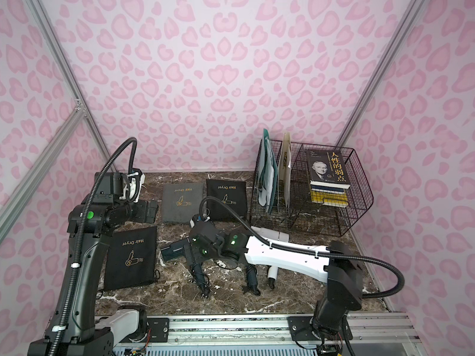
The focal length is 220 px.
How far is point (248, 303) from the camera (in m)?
0.808
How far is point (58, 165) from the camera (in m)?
0.846
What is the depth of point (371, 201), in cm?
79.7
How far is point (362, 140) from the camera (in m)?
1.004
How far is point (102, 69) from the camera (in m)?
0.866
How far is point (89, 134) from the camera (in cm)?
104.1
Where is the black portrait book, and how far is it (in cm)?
(327, 168), 93.2 cm
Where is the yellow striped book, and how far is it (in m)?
(317, 192), 0.990 m
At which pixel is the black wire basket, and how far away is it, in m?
(332, 180), 0.883 m
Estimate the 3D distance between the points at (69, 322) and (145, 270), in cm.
51.9
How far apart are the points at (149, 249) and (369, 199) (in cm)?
87.2
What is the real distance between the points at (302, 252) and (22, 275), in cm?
80.0
